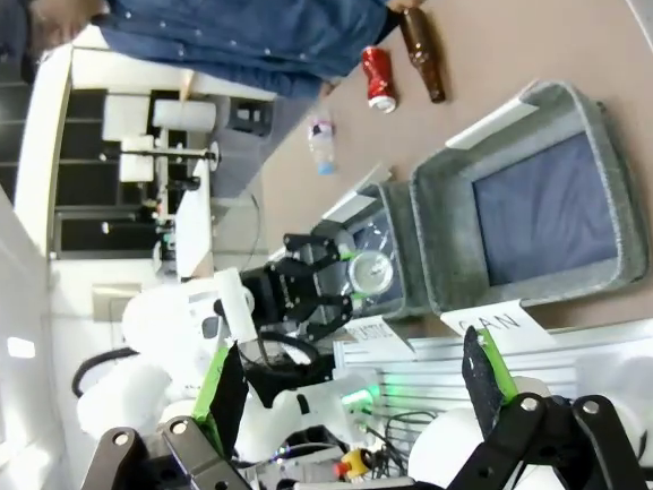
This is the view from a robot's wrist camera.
Estimate the camera's range to the spot at pixel (x=598, y=94).
=> ~36.2 centimetres
So how far away from us is the spot at pixel (x=652, y=105) in this picture?
=> ~30.1 centimetres
Is the distance from the camera to the spot at pixel (x=481, y=52) smaller than the distance from the camera to the spot at pixel (x=525, y=108)? Reply YES or NO.
=> NO
the spot at pixel (x=530, y=155) further from lens than the spot at pixel (x=633, y=60)
Reply YES or NO.
=> YES
distance from camera to the spot at pixel (x=477, y=144)?
=> ~44.6 centimetres
